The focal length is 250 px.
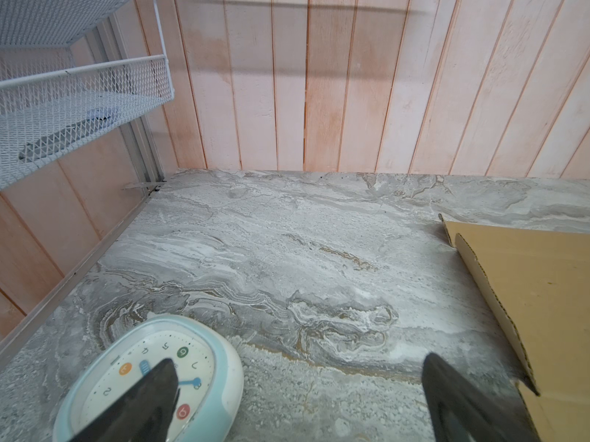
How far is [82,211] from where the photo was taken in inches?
13.87

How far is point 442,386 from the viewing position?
0.255 ft

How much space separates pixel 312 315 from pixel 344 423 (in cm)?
8.3

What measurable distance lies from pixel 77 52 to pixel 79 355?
327 mm

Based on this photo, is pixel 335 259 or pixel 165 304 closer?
pixel 165 304

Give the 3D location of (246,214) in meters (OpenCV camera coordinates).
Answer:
(-0.070, -0.008, 0.361)

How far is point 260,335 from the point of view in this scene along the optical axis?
8.62 inches

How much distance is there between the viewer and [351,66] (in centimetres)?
39.2

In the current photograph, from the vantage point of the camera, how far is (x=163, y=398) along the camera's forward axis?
3.29 inches

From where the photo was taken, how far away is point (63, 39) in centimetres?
28.3

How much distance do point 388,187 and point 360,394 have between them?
0.32m

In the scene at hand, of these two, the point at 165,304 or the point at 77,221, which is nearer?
the point at 165,304

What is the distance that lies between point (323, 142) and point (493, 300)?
33.0 centimetres

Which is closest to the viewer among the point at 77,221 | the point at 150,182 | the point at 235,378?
the point at 235,378

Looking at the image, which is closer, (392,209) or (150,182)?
(392,209)

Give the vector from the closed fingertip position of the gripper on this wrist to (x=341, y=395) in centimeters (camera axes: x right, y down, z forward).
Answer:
(3.4, 6.9, 9.0)

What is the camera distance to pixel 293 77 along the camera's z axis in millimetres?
402

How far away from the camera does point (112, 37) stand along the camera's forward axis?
362 mm

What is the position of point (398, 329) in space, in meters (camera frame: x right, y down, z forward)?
(0.095, 0.093, 0.223)

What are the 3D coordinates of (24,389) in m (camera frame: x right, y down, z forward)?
(-0.203, 0.118, 0.186)

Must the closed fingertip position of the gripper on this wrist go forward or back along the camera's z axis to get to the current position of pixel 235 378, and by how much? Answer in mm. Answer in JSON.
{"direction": "forward", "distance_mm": 73}

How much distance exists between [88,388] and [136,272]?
0.13 meters

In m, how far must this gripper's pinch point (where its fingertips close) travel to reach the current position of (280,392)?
0.12

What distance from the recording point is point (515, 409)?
17.4 cm

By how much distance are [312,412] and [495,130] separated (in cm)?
50.6

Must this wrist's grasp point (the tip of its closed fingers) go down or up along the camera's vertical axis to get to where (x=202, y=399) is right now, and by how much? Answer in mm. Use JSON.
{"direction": "down", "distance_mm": 50}

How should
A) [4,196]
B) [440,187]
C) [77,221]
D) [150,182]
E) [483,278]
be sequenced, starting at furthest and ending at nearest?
[150,182] > [440,187] > [77,221] > [4,196] > [483,278]
